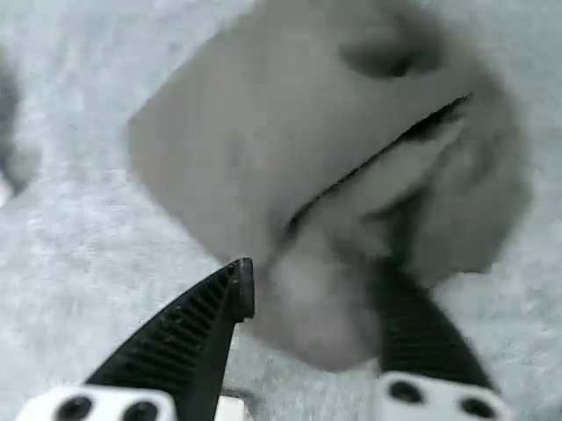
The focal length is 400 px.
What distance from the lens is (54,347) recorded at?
0.268m

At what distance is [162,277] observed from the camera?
9.79 inches

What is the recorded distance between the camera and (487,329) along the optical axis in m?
0.271

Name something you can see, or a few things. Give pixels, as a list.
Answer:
- crumpled olive shirt (316,158)

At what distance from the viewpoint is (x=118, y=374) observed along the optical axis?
0.081 m

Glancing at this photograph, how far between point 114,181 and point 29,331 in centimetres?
12.5

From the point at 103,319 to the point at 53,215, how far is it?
75 mm

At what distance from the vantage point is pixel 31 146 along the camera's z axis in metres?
0.218

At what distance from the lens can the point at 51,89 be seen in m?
0.208

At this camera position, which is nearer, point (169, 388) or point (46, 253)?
point (169, 388)

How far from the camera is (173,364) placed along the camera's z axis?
0.280 feet

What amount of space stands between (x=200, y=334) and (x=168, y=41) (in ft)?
0.525

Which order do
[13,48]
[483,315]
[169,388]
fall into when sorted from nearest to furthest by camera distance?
[169,388] → [13,48] → [483,315]

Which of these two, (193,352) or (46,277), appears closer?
(193,352)

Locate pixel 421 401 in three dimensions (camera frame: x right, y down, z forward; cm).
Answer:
(2.7, 3.5, 7.2)

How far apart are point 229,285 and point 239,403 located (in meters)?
0.203

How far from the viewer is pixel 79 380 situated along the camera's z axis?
0.277 meters

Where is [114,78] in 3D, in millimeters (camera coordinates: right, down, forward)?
(-80, -66, 207)
